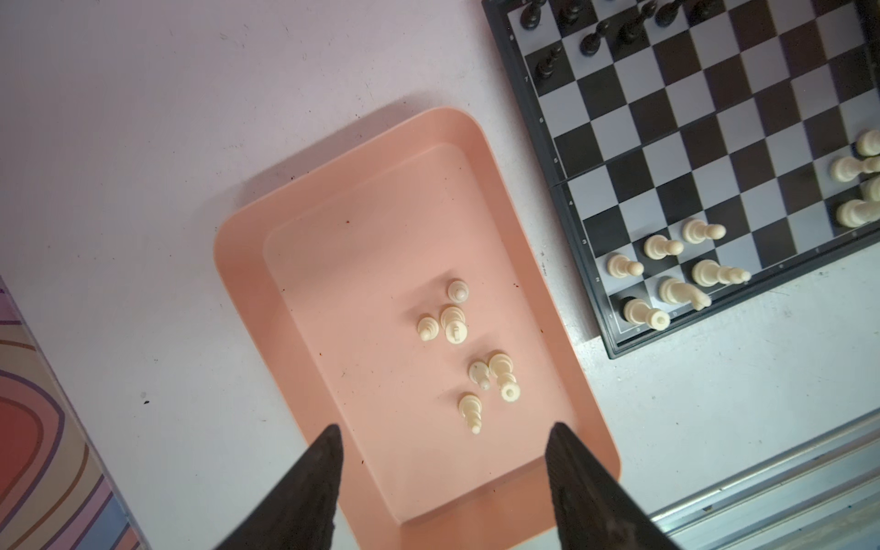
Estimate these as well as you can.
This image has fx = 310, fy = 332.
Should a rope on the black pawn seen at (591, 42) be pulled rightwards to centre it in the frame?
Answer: No
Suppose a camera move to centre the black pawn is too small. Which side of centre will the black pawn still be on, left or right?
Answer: Right
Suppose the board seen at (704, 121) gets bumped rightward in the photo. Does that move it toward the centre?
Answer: No
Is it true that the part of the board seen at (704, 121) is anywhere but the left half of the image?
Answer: Yes
